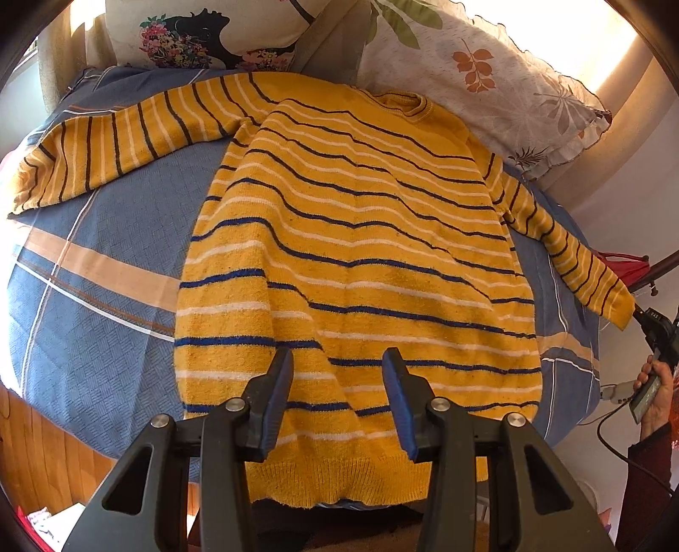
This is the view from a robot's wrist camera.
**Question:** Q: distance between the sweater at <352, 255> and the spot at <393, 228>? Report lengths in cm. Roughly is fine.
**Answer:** 5

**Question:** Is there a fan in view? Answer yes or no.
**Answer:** no

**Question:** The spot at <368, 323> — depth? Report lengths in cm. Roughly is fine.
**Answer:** 19

